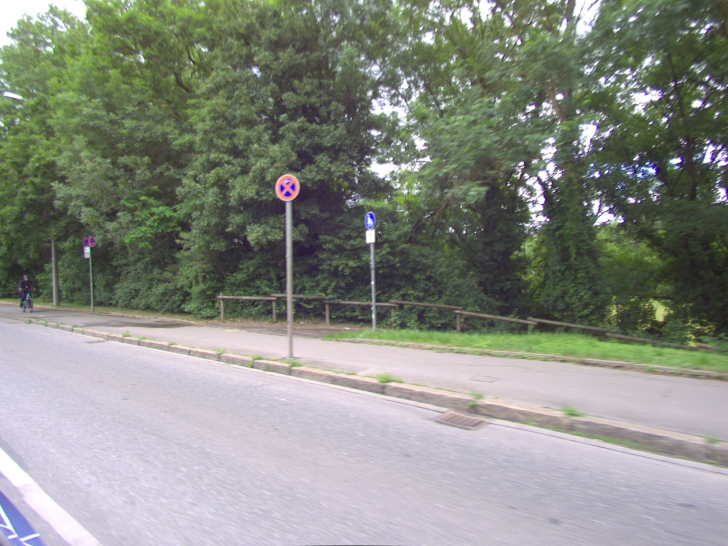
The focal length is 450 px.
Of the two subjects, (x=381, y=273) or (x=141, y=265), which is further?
(x=141, y=265)

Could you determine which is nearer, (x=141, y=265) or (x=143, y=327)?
(x=143, y=327)

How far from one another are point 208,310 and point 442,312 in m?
7.50

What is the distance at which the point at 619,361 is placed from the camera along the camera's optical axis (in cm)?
632

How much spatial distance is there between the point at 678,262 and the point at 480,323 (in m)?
11.5

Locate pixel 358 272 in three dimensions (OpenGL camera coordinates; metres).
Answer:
(-0.19, 0.01, -14.08)

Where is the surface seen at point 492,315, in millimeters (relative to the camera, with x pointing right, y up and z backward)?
(4647, -1494, -16622)

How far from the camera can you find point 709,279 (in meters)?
17.4

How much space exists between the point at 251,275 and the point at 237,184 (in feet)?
9.25

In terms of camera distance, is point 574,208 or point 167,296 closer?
point 574,208

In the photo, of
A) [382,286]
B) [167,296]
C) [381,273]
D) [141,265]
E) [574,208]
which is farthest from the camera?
[141,265]

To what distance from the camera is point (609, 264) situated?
13.6 metres

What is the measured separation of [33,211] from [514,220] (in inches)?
810

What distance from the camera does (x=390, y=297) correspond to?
15475 millimetres

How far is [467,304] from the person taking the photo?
46.3 ft

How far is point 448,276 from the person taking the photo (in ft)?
47.4

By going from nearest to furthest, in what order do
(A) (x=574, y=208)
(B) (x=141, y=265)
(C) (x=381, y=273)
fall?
(A) (x=574, y=208)
(C) (x=381, y=273)
(B) (x=141, y=265)

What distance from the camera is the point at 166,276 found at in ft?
52.5

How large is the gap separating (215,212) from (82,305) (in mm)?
18352

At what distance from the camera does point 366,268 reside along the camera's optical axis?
13.9 metres

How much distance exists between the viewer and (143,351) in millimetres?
10416

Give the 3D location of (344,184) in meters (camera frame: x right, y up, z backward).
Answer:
(-0.59, 2.53, -13.34)

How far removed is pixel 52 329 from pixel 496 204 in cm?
1782
